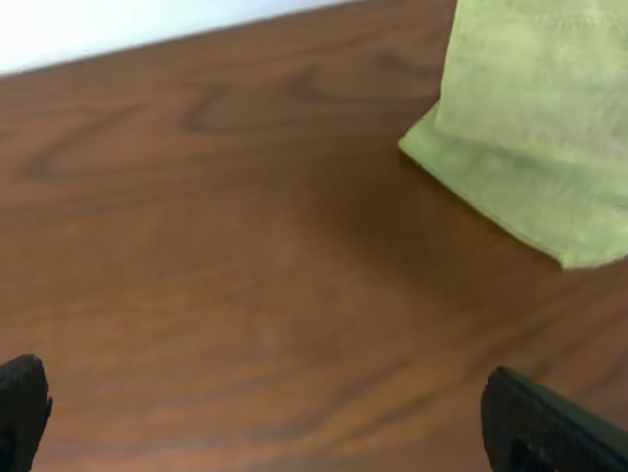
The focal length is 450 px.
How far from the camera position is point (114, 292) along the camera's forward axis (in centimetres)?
30.5

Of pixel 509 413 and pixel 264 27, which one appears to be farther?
pixel 264 27

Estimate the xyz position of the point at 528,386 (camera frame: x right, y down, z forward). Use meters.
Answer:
(0.038, 0.027, 0.085)

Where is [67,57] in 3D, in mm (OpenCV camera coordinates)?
(-218, -158, 373)

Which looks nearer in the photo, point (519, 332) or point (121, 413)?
point (121, 413)

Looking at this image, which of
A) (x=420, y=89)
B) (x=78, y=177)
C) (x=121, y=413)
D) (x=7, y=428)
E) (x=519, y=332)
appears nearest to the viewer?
(x=7, y=428)

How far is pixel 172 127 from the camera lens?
351mm

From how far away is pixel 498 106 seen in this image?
0.34m

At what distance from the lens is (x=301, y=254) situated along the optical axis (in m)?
0.32

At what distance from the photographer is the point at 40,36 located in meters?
0.35

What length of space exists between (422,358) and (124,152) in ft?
0.88

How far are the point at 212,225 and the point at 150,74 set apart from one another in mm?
153

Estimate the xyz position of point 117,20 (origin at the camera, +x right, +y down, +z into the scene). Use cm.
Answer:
(-16.6, -18.2, 36.0)

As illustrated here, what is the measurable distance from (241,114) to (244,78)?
0.116 feet

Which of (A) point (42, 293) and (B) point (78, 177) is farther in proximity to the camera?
(B) point (78, 177)

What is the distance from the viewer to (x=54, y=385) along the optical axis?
28.3 centimetres

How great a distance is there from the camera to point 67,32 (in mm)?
355

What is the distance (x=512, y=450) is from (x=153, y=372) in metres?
0.25

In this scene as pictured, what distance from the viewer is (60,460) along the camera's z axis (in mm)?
268

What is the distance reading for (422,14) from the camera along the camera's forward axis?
39.0cm

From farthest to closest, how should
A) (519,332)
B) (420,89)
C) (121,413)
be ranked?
(420,89) → (519,332) → (121,413)

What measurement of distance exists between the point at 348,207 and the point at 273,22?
18.5 centimetres

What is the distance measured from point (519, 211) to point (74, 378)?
0.32 meters
